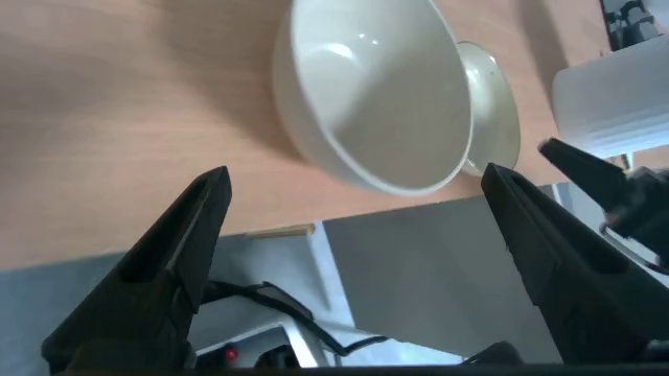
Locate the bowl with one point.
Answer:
(372, 99)

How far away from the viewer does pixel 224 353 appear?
26.45 inches

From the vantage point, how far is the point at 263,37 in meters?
0.196

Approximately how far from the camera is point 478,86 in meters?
0.347
